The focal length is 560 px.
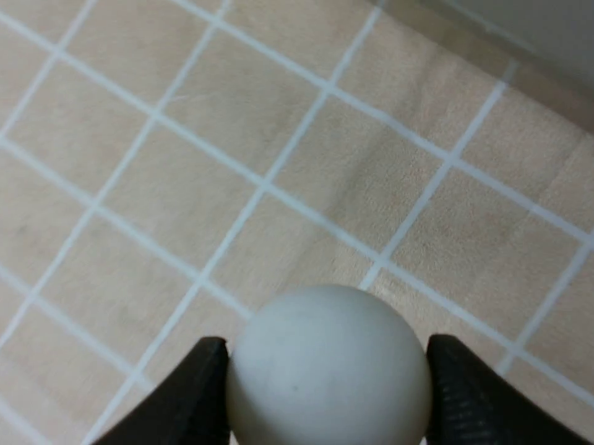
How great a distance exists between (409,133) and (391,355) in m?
0.102

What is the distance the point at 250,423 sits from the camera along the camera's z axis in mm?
94

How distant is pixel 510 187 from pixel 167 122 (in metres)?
0.117

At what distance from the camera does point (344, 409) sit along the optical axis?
3.50 inches

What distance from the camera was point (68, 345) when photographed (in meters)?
0.196

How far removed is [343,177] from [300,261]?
0.102ft

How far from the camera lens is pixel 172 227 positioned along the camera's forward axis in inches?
7.63

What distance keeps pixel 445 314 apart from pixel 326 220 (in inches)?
1.88

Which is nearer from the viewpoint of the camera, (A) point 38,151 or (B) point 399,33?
(B) point 399,33

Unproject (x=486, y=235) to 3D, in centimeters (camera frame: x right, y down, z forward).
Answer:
(5.9, 0.4, 17.4)

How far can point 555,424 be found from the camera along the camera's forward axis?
8.1 cm

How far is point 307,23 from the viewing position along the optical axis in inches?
7.55

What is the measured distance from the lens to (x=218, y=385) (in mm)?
108

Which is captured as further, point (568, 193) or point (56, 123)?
point (56, 123)

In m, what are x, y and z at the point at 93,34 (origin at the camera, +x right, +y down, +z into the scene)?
(-0.074, -0.068, 0.208)

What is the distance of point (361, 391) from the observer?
0.296ft

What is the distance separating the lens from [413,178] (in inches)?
7.07

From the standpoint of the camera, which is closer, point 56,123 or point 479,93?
point 479,93

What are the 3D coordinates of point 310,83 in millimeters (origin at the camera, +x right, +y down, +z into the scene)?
(4, -47, 189)

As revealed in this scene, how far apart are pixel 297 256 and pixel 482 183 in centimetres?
6.3
